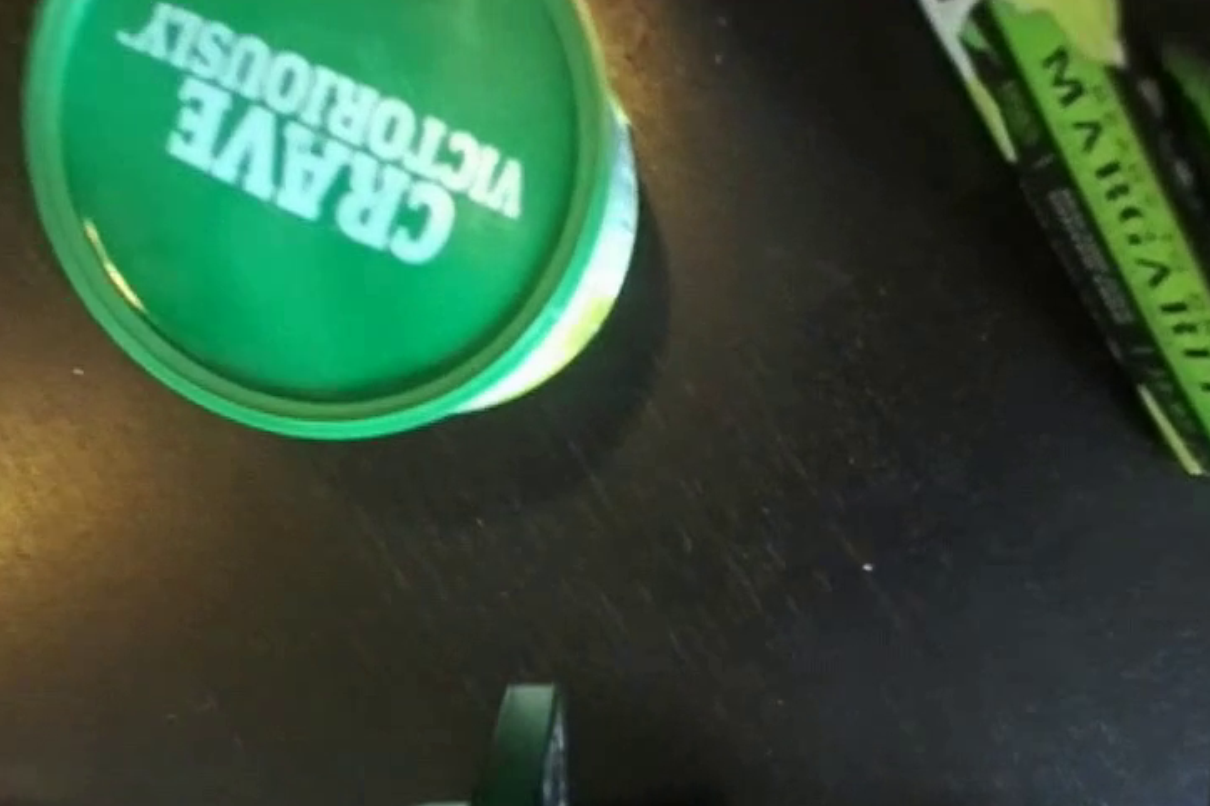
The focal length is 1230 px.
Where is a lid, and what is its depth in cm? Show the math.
Position in the image: (320, 141)
Opposite edges: (40, 207), (602, 207)
Span in the image = 602 − 40 = 562 px
Physical span ≈ 8.3 cm
Depth = focal length × physical span ÷ span in the image = 1230 × 8.3 ÷ 562 = 18.2 cm
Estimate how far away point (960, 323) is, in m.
0.238
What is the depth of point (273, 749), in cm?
26.0
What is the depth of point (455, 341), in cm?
18.5
